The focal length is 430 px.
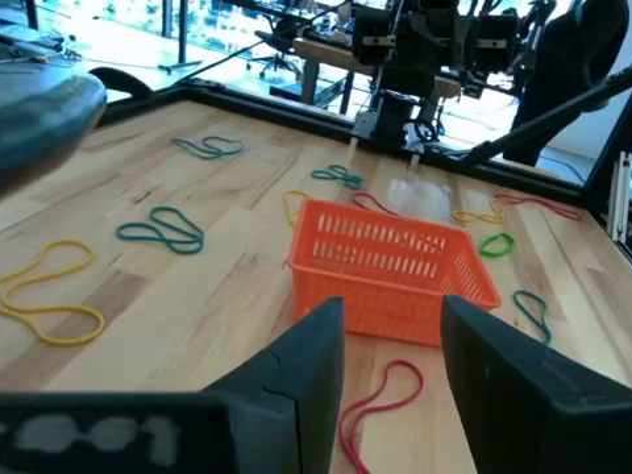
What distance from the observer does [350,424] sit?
0.829ft

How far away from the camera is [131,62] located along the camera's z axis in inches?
176.38

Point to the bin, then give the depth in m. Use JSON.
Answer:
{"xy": [389, 269], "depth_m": 0.396}

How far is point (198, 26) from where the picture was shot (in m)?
4.690

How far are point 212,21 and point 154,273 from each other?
4.960 meters

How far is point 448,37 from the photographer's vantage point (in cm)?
49.5

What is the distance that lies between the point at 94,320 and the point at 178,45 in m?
5.105

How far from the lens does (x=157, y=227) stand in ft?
1.324

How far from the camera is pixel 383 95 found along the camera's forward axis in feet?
2.291

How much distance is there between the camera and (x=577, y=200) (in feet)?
2.277

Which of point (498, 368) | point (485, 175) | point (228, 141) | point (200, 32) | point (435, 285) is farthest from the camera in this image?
point (200, 32)

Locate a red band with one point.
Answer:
(382, 396)

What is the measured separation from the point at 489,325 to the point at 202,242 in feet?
1.114

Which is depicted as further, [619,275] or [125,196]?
[619,275]

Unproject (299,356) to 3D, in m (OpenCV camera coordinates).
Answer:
(-0.003, 0.020, 0.073)

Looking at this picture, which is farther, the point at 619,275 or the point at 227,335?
the point at 619,275

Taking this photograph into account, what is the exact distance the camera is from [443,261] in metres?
0.388

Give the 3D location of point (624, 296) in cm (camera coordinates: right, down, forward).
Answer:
(35.0, 6.8, 44.7)

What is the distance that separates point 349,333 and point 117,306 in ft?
0.539
